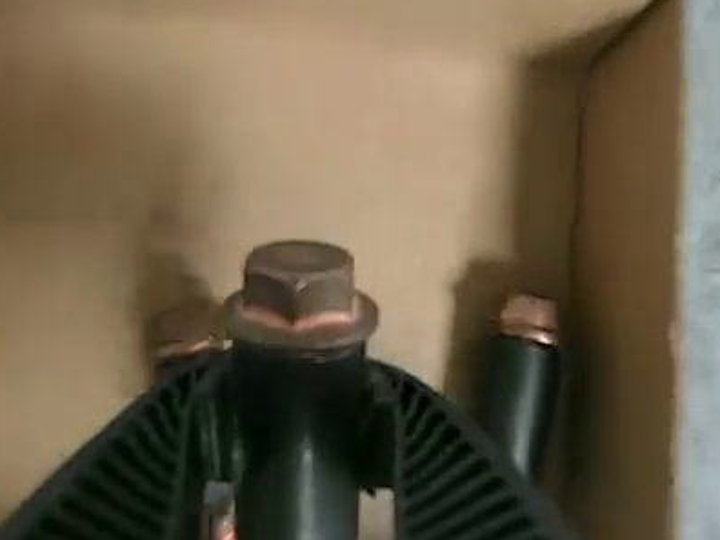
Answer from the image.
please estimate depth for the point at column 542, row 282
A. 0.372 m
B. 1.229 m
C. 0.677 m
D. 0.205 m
D.

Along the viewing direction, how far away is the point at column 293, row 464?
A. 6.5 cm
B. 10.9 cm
B.

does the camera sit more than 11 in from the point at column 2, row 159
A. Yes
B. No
B.

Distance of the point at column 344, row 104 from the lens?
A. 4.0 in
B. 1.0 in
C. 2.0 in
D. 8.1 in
D.

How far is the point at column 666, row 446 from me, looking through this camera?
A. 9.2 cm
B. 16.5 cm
B.

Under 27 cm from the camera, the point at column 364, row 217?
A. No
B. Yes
B.

